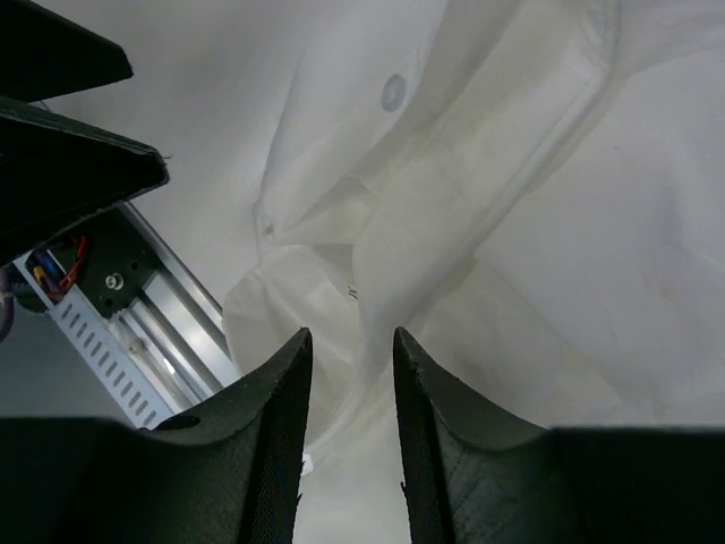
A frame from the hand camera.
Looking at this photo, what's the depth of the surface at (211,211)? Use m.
It's about 0.326 meters away.
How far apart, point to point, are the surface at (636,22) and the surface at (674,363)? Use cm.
They're about 18.2 centimeters apart.
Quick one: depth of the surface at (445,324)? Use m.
0.275 meters from the camera.
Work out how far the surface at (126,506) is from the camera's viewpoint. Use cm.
I'd estimate 3.5 centimeters.
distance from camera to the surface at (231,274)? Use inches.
Its depth is about 12.7 inches.
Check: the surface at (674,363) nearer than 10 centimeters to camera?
No.
